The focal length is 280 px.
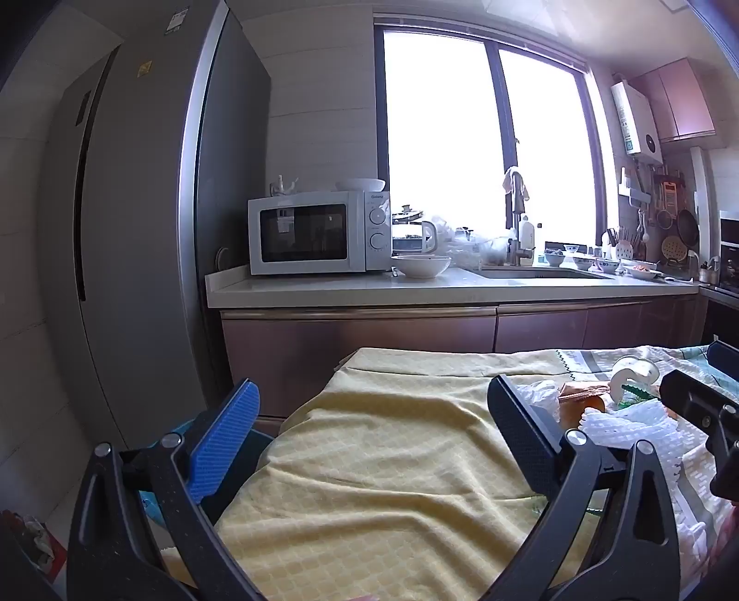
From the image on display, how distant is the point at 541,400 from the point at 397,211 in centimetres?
110.3

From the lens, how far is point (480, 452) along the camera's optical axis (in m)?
0.24

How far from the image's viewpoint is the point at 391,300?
671mm

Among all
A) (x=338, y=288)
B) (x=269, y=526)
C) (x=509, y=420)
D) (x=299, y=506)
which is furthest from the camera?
(x=338, y=288)

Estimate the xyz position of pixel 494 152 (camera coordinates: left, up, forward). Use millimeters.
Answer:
(-639, 762, 1244)

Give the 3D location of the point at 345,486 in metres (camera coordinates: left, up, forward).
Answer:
(0.023, -0.160, 0.205)

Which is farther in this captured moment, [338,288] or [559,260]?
[559,260]

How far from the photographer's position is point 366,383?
15.01 inches

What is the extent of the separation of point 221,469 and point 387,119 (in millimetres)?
1458

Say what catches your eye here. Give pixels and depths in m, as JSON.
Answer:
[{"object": "microwave", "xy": [318, 233], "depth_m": 0.836}]

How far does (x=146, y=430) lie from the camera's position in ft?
2.13

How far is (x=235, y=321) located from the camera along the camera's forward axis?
676mm

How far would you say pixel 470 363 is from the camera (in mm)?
440

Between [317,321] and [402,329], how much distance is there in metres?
0.21

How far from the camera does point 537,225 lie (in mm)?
1192

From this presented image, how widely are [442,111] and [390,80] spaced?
0.31 m

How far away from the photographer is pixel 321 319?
67.5 cm
